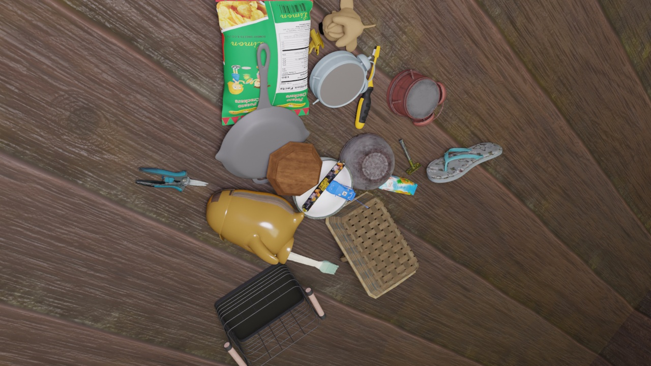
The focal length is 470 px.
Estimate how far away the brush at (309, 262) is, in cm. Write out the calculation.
Edges: (289, 253), (336, 271)
Real size parallel to the image plane ≈ 13.2 cm
Apparent size = sqrt((336 - 289)^2 + (271 - 253)^2) = 50 px
Distance from the camera = focal length * real size / apparent size = 470 * 13.2 / 50 = 124.1 cm
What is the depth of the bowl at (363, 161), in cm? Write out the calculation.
Edges: (367, 133), (367, 190)
Real size parallel to the image plane ≈ 14.0 cm
Apparent size = 190 - 133 = 57 px
Distance from the camera = focal length * real size / apparent size = 470 * 14.0 / 57 = 115.4 cm
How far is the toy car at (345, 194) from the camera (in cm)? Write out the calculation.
Edges: (326, 187), (368, 207)
Real size parallel to the image plane ≈ 10.9 cm
Apparent size = sqrt((368 - 326)^2 + (207 - 187)^2) = 47 px
Distance from the camera = focal length * real size / apparent size = 470 * 10.9 / 47 = 109.0 cm
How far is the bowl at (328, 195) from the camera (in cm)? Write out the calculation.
Edges: (344, 165), (306, 217)
Real size parallel to the image plane ≈ 15.4 cm
Apparent size = sqrt((344 - 306)^2 + (217 - 165)^2) = 64 px
Distance from the camera = focal length * real size / apparent size = 470 * 15.4 / 64 = 113.1 cm
